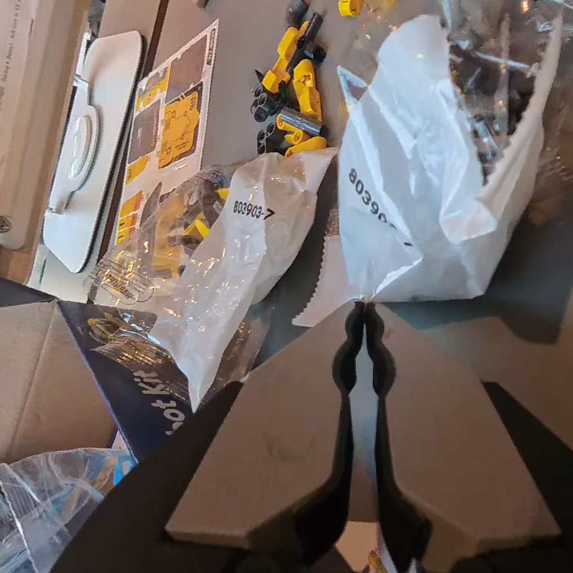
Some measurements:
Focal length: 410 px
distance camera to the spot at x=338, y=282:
17.1 centimetres.
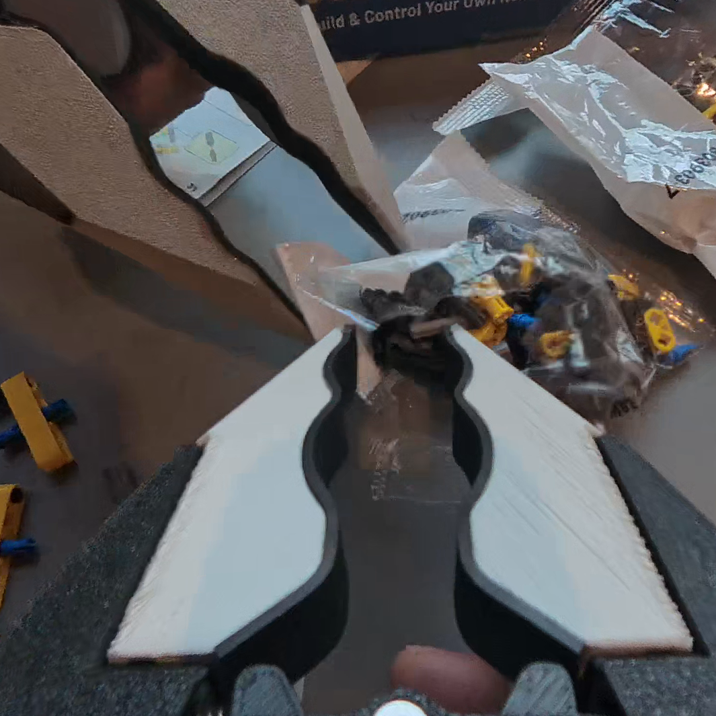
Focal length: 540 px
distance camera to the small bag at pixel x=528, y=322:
15.7 centimetres.
